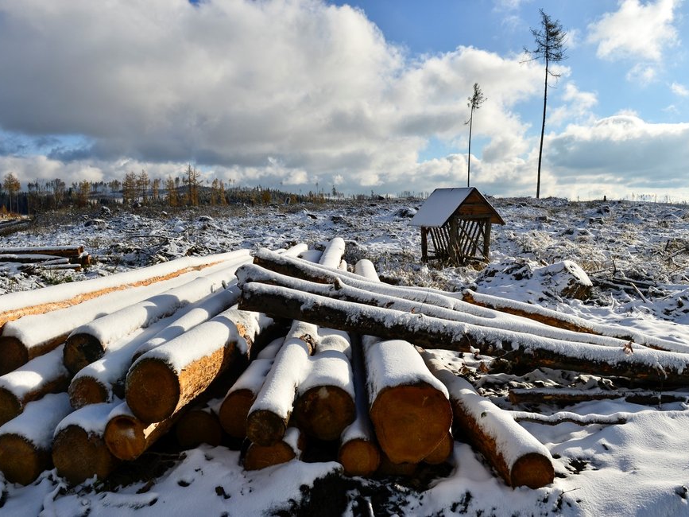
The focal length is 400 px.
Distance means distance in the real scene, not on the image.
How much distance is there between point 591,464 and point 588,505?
464 millimetres

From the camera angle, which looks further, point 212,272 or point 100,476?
point 212,272

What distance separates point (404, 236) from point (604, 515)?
15.7 meters

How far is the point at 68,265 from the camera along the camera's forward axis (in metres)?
9.64

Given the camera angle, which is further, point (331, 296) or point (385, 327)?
point (331, 296)

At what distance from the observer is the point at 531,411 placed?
3.51 meters

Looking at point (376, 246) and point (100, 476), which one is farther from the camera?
point (376, 246)

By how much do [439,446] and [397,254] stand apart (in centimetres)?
1020

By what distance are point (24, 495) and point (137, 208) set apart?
33515 mm

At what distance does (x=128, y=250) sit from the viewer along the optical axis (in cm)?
1242

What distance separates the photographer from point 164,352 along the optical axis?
260 cm

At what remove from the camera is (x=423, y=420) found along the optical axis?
2.58m

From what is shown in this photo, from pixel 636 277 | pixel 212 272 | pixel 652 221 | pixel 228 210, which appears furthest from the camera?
pixel 228 210

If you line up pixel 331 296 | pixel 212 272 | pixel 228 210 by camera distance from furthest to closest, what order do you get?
pixel 228 210 > pixel 212 272 > pixel 331 296

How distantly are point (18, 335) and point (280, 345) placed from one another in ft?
7.08

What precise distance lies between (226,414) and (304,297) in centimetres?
119

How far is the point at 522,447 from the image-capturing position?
242 cm

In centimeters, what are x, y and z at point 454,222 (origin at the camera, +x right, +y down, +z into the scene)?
(326, -108, 1183)

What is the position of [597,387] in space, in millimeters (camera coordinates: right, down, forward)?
(2452, 1253, 3855)

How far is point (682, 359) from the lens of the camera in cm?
353

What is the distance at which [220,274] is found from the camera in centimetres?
615

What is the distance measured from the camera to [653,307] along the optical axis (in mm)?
6693

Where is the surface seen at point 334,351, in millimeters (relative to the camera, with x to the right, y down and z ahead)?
(-83, 795, 3418)
